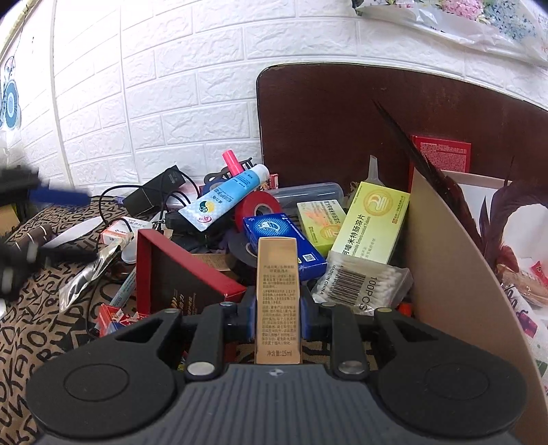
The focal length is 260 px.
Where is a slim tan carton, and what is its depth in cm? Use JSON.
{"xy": [277, 301], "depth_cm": 10.9}
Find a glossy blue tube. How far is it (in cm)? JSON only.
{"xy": [224, 202], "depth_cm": 26.5}
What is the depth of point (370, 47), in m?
0.264
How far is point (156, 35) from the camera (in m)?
0.299
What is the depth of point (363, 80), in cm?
27.9
